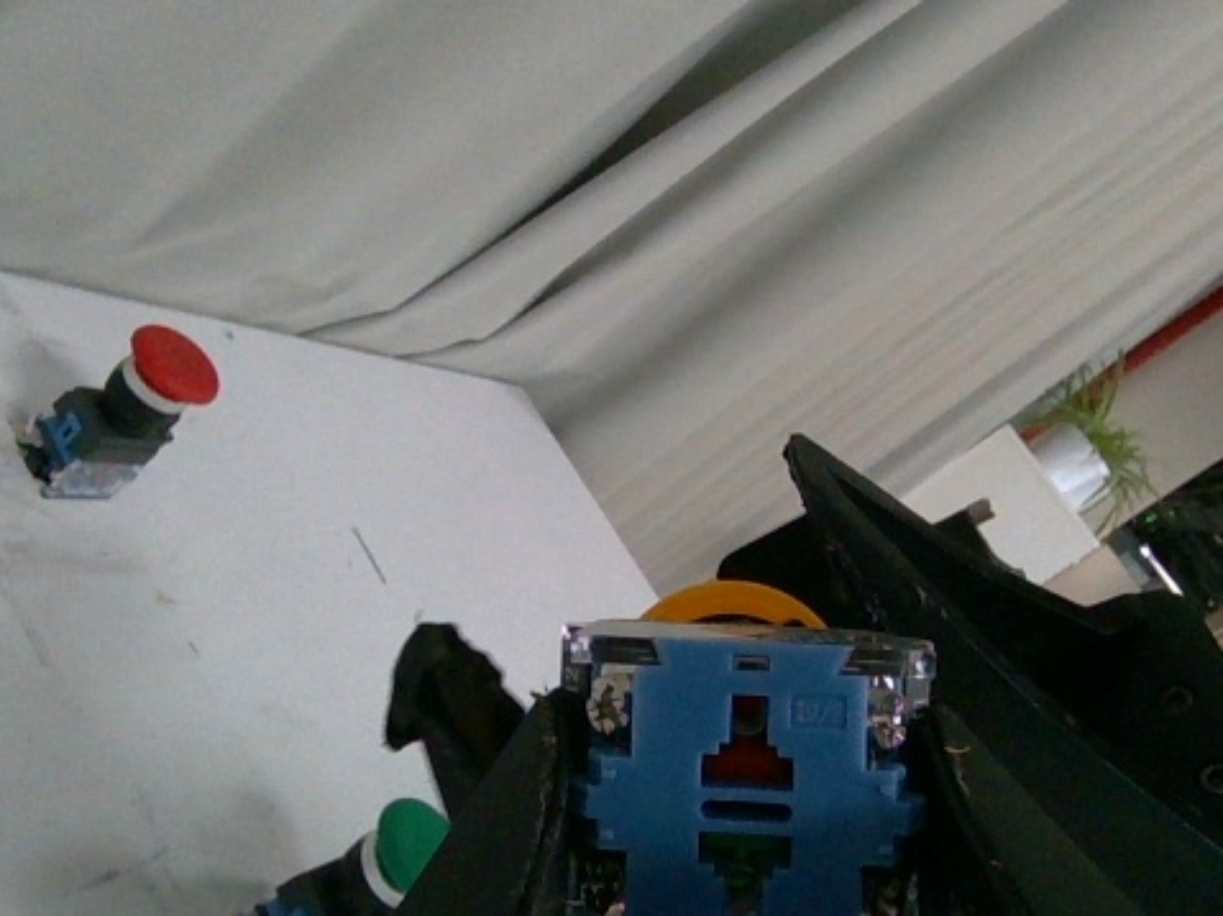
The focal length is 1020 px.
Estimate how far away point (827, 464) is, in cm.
16.3
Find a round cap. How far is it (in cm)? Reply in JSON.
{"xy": [413, 827], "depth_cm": 33.4}
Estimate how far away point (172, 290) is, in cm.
52.4
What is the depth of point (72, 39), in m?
0.348
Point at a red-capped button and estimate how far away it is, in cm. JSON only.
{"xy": [167, 356], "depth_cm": 38.8}
